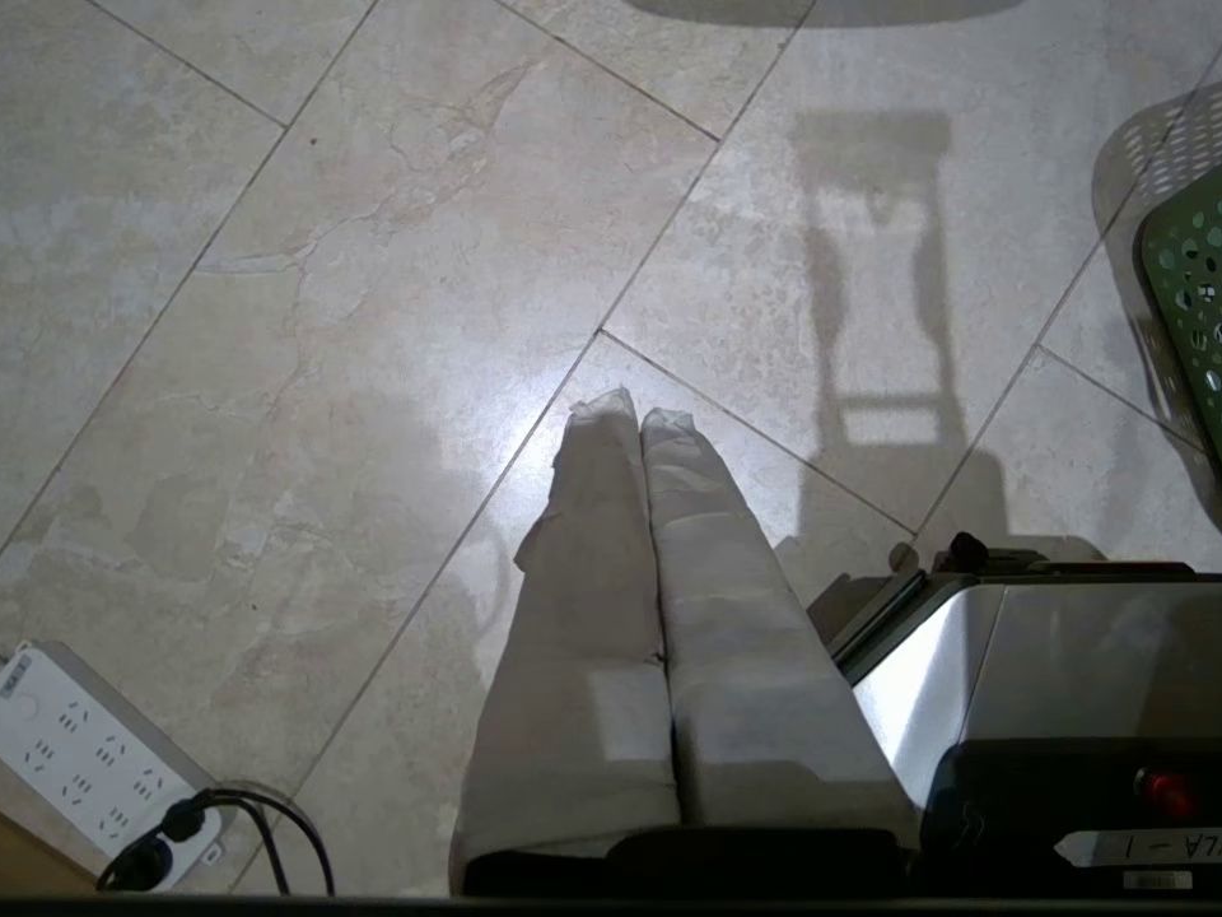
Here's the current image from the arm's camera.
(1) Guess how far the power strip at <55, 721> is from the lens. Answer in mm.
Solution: 685 millimetres
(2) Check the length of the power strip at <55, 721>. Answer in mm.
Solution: 183 millimetres
